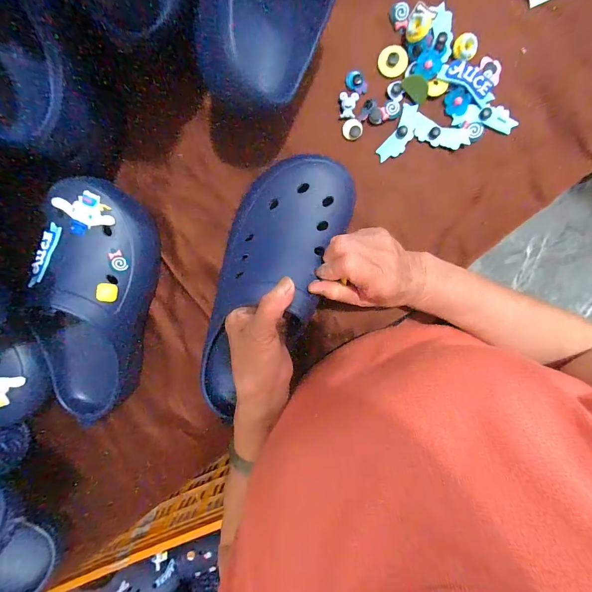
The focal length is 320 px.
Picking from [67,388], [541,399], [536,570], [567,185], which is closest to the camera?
[536,570]

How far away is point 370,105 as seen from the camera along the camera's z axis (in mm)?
333

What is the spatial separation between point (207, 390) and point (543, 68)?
0.49 m

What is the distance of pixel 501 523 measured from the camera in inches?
5.95

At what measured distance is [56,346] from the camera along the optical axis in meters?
0.36

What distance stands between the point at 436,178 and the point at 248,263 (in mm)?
222

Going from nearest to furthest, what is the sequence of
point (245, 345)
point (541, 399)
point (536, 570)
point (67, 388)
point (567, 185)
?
point (536, 570) → point (541, 399) → point (245, 345) → point (567, 185) → point (67, 388)

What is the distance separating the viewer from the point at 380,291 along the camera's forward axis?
261 mm

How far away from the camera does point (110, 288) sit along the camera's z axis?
318 mm

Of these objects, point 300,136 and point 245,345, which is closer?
point 245,345

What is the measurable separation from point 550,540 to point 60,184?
1.487 feet

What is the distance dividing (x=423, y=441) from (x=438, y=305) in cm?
16.1

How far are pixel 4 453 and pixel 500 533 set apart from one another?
19.75 inches

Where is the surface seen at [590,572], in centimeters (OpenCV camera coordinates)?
(11.8, 11.1, 12.7)

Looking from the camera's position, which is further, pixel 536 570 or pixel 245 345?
pixel 245 345

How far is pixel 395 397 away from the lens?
0.22 m

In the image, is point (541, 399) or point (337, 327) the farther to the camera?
point (337, 327)

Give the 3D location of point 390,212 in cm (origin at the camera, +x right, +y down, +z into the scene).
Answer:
(10.4, -9.2, 34.8)

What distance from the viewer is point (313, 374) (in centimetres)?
32.2

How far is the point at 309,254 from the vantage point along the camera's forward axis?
0.29 m

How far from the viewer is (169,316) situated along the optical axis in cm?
38.1

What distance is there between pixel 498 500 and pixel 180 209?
0.37 metres

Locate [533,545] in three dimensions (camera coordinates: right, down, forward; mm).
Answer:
(106, 111, 141)
